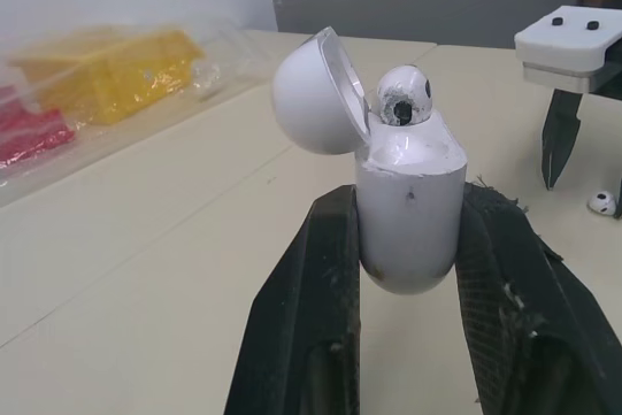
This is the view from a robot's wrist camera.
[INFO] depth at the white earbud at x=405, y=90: 3 inches
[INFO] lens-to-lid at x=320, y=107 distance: 3 inches
